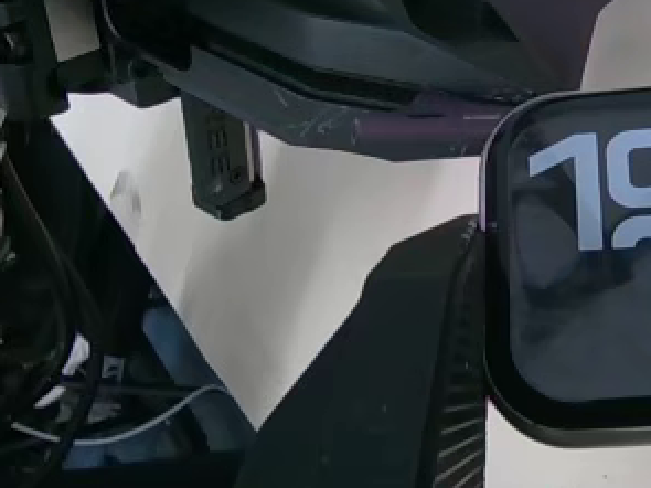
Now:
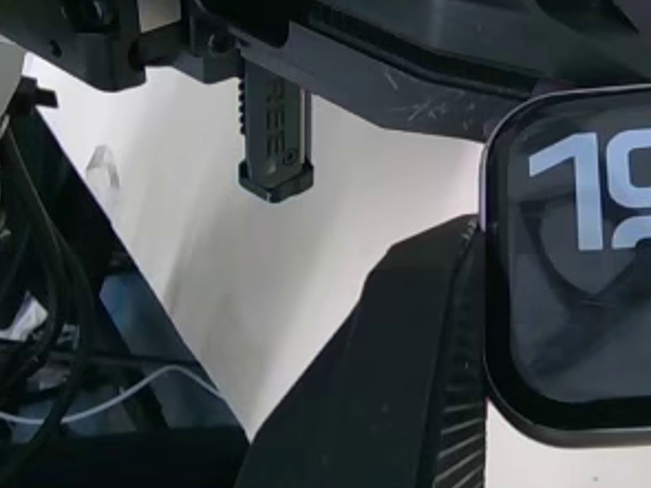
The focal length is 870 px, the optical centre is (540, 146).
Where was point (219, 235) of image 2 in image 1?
[231, 252]
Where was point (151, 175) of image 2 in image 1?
[165, 197]
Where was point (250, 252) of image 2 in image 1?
[260, 268]
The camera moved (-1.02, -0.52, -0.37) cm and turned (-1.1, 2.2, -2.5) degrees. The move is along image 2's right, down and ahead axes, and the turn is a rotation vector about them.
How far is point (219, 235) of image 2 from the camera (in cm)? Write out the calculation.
In image 1: (231, 252)
Lens distortion: small
Corrected for the turn = (231, 252) rotated by (1.1, -2.2, 2.5) degrees = (189, 222)
Disparity in x = 189 - 219 = -30 px
Pixels from centre = 189 - 540 = -351 px
Depth = (focal length * move right - pixels from centre * move ahead) / disparity = (870 * (-1.02) - (-351) * (-0.37)) / (-30) = (-887.4 - 129.87) / (-30) = -1017.27 / (-30) = 33.9 cm
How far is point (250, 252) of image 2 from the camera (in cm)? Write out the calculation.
In image 1: (260, 268)
Lens distortion: small
Corrected for the turn = (260, 268) rotated by (1.1, -2.2, 2.5) degrees = (219, 239)
Disparity in x = 219 - 250 = -31 px
Pixels from centre = 219 - 540 = -321 px
Depth = (focal length * move right - pixels from centre * move ahead) / disparity = (870 * (-1.02) - (-321) * (-0.37)) / (-31) = (-887.4 - 118.77) / (-31) = -1006.17 / (-31) = 32.5 cm
